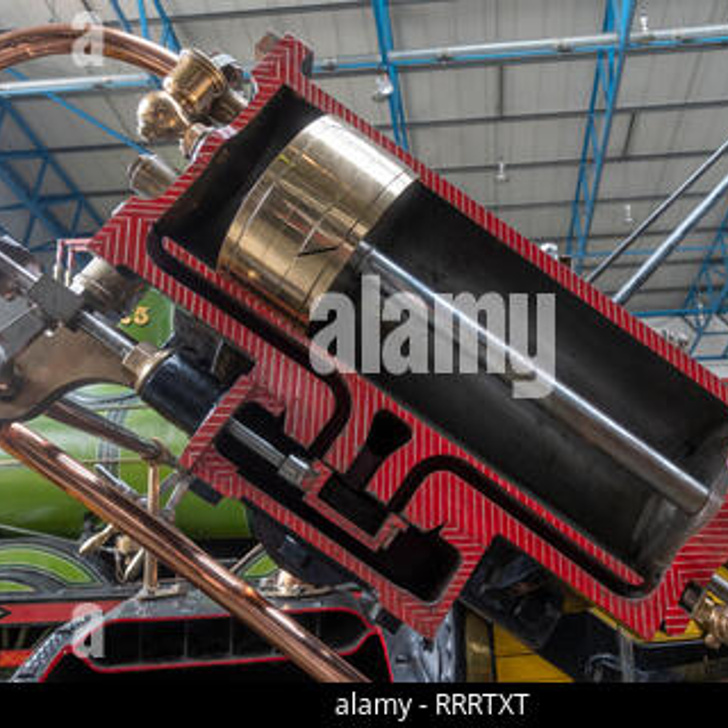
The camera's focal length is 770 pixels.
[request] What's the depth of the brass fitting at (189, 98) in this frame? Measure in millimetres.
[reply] 757 millimeters.
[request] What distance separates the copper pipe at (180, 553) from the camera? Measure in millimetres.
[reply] 820 millimeters.
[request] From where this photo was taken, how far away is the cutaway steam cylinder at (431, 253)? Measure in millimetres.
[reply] 795 millimeters.
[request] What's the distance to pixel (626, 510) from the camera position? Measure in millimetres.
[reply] 795 millimeters.
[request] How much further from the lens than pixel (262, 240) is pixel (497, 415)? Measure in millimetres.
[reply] 128 millimeters.
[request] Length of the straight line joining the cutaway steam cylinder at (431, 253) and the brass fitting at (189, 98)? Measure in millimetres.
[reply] 280 millimeters.
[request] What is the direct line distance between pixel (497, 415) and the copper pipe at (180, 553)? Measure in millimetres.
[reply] 366 millimeters.
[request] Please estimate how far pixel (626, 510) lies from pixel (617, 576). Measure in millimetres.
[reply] 101 millimeters.
